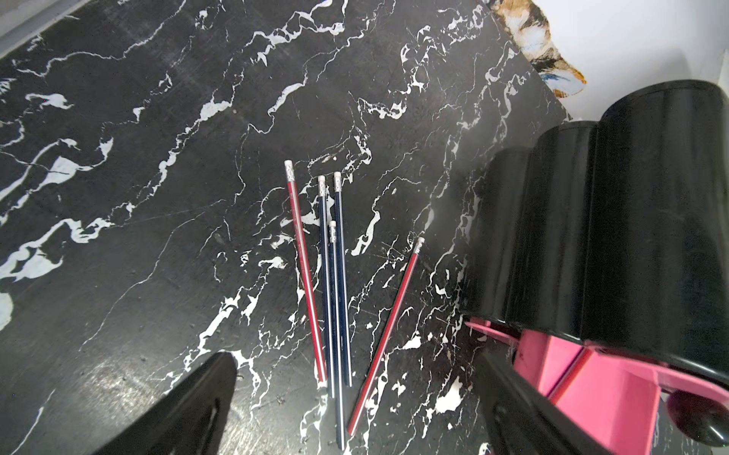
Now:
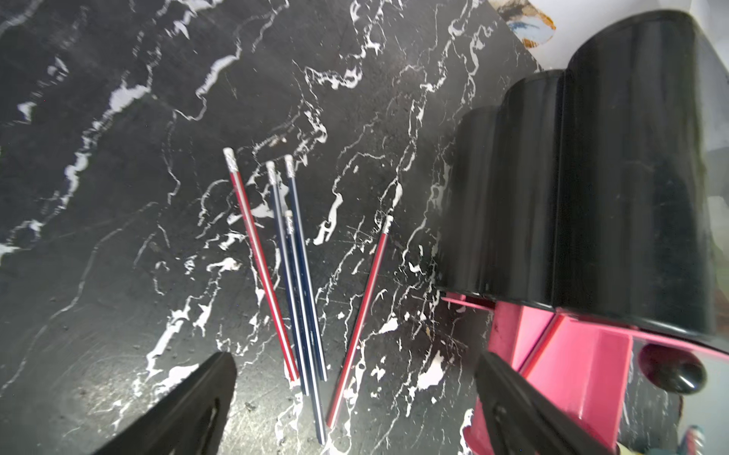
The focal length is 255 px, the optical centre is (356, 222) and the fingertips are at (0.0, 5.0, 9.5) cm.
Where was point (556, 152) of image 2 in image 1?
[588, 195]
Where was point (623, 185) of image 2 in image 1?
[653, 231]
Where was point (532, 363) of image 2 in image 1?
[556, 398]
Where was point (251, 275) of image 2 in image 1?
[294, 275]
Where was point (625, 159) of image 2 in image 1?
[656, 207]
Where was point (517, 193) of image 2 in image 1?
[548, 229]
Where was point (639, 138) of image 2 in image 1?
[669, 190]
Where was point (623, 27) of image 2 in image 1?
[655, 91]
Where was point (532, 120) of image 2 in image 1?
[565, 164]
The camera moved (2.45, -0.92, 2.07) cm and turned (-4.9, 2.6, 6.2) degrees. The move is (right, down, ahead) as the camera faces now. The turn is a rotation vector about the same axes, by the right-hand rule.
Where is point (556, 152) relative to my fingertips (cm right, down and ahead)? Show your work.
Match in image 1: (588, 195)
Lens distortion: small
Without the rotation = (588, 195) rotated by (4.9, -2.6, -6.2) degrees = (566, 150)
Parallax in x = 566 − 556 = 10 px
Pixels from centre = 566 − 356 = 210 px
Depth = (focal length × move right − pixels from centre × move ahead) / parallax = (255 × 2.45 − 210 × 2.07) / 10 = (624.75 − 434.7) / 10 = 190.05 / 10 = 19.0 cm
Right of the camera ≈ 14.9 cm
Down from the camera ≈ -4.9 cm
From the fingertips = (right, down, depth) − fingertips = (14.9, -4.9, 19.0) − (0.0, 5.0, 9.5) = (14.9, -9.9, 9.5) cm
If I closed now, would that point be between the fingertips? no
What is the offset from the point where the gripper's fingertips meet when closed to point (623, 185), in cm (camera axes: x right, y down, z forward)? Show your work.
Match in image 1: (653, 231)
Lens distortion: small
Without the rotation = (653, 231) rotated by (4.9, -2.6, -6.2) degrees = (627, 179)
Parallax in y = 179 − 185 = -6 px, too small to triangulate
Depth ≈ 14.4 cm
Right of the camera = (x − centre x) × depth / focal length = (623 − 356) × 14.4 / 255 = 15.1 cm
Down from the camera = (y − centre y) × depth / focal length = (185 − 222) × 14.4 / 255 = -2.1 cm
From the fingertips = (right, down, depth) − fingertips = (15.1, -2.1, 14.4) − (0.0, 5.0, 9.5) = (15.1, -7.1, 4.9) cm
If I closed now, would that point be between the fingertips? no
